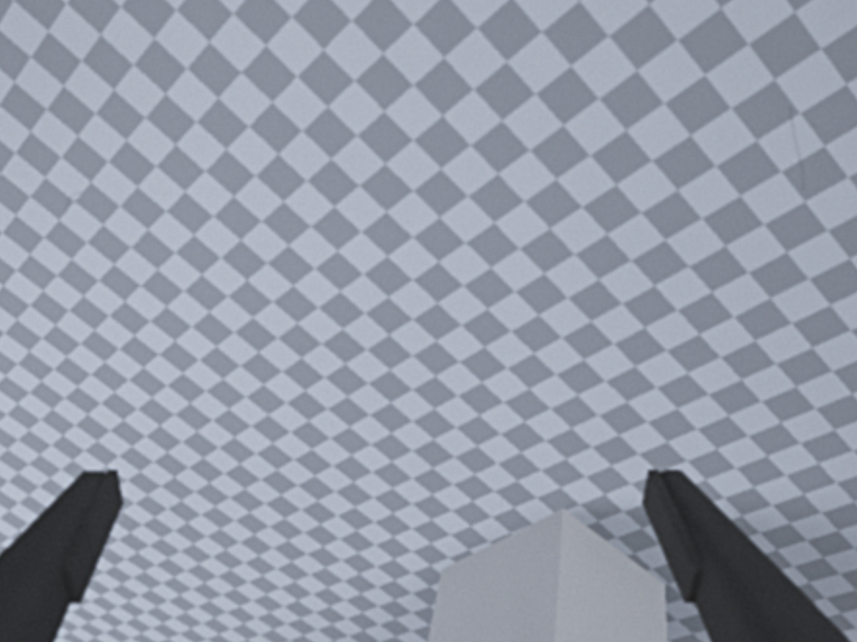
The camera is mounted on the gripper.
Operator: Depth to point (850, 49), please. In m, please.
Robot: 0.208
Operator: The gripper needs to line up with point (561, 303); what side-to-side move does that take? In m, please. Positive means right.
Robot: 0.060
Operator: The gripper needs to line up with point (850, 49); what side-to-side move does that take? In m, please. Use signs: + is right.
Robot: 0.118
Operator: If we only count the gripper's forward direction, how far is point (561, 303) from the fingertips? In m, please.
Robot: 0.112
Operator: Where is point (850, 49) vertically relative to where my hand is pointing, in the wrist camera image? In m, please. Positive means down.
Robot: -0.074
